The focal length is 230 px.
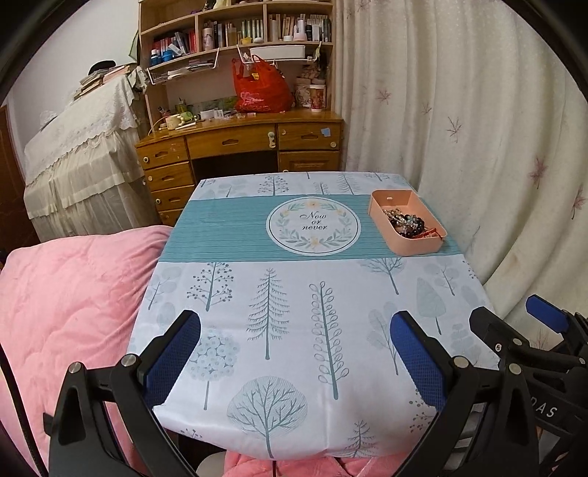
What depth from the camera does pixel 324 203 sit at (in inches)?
21.48

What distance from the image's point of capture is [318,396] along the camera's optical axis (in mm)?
241

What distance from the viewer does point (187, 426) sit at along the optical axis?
20.1 centimetres

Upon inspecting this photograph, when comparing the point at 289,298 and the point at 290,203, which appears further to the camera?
the point at 290,203

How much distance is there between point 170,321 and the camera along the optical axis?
0.32 m

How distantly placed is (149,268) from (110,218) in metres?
1.01

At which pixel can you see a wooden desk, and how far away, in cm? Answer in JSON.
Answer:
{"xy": [239, 139], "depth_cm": 106.2}

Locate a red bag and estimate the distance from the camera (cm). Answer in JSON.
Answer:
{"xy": [259, 88], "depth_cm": 97.6}

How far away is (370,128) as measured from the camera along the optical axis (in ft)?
2.48

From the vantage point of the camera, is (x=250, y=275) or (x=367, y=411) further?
(x=250, y=275)

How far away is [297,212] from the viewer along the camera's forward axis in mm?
517

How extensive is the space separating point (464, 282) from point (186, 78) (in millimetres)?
1870

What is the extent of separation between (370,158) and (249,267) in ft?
2.36

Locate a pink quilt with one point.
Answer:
(66, 301)

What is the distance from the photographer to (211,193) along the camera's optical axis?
0.60 meters

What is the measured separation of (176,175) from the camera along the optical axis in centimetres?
115.2

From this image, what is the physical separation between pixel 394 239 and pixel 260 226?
0.918 feet

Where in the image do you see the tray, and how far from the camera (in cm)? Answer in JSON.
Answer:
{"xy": [415, 248], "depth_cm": 39.6}

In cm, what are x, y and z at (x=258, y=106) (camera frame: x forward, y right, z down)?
(108.9, -19.7, -80.4)

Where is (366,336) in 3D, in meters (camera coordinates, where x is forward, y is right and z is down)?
(0.300, 0.107, 0.127)

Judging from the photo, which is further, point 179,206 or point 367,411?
point 179,206
